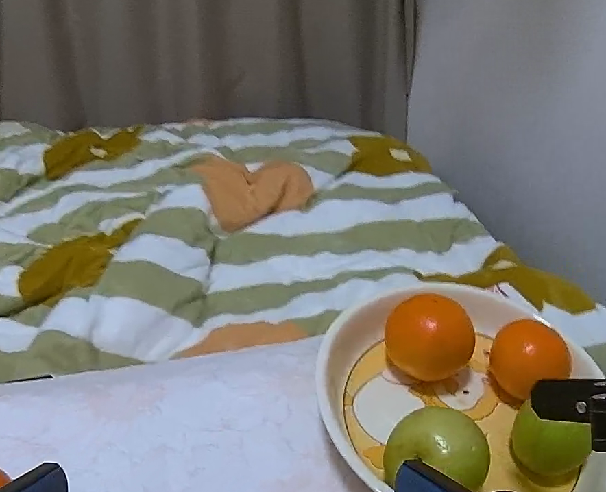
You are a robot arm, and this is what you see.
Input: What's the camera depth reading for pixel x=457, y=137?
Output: around 46.5 in
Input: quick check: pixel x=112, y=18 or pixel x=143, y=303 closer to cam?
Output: pixel x=143, y=303
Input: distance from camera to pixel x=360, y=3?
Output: around 51.3 in
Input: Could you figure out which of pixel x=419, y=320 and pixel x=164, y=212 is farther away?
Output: pixel x=164, y=212
